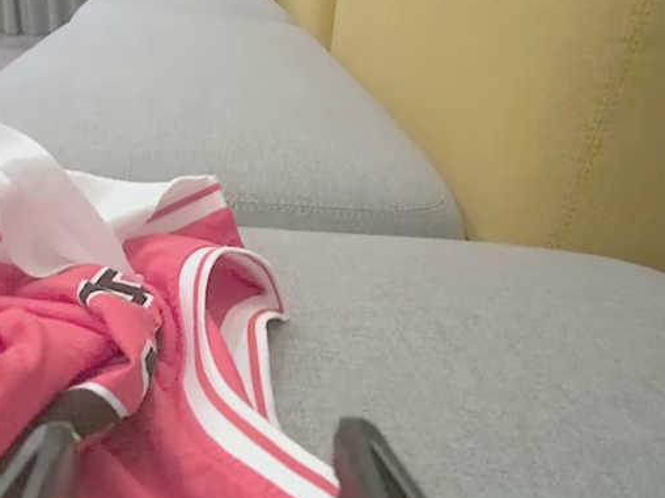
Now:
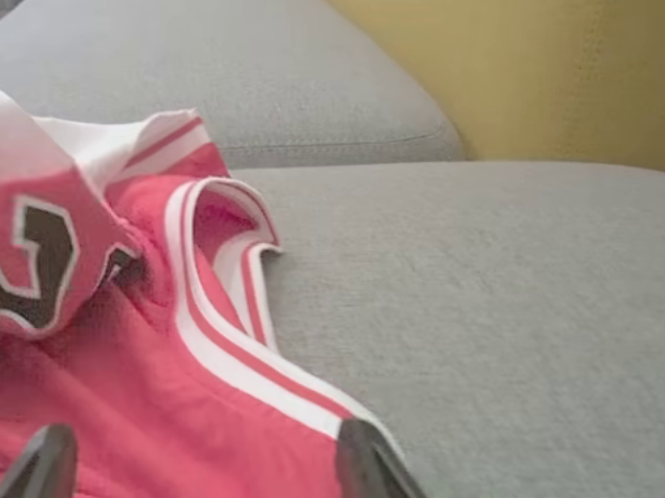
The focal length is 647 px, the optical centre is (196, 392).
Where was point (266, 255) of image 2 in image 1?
[271, 323]
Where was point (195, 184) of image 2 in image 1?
[211, 251]
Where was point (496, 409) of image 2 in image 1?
[479, 496]
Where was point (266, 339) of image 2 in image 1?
[266, 409]
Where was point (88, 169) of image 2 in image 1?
[112, 225]
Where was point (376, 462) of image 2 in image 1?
on the gripper
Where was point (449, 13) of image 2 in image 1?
[459, 93]
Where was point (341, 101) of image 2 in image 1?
[350, 167]
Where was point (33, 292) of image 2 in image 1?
moved
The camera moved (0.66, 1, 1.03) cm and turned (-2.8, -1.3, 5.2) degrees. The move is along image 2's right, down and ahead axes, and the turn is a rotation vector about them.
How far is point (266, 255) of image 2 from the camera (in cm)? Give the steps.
Same point in image 1: (271, 323)
Lens distortion: small
Corrected for the turn = (271, 323) rotated by (2.8, 1.3, -5.2) degrees = (278, 283)
Shift in y = 283 - 255 = 28 px
Pixels from centre = 283 - 392 = -109 px
Depth = (focal length · move down - pixels from centre · move ahead) / shift = (647 · 1 - (-109) · 1.03) / 28 = (647 - (-112.27)) / 28 = 759.27 / 28 = 27.1 cm
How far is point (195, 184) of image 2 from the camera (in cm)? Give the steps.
Same point in image 1: (211, 251)
Lens distortion: small
Corrected for the turn = (211, 251) rotated by (2.8, 1.3, -5.2) degrees = (211, 216)
Shift in y = 216 - 184 = 32 px
Pixels from centre = 216 - 392 = -176 px
Depth = (focal length · move down - pixels from centre · move ahead) / shift = (647 · 1 - (-176) · 1.03) / 32 = (647 - (-181.28)) / 32 = 828.28 / 32 = 25.9 cm
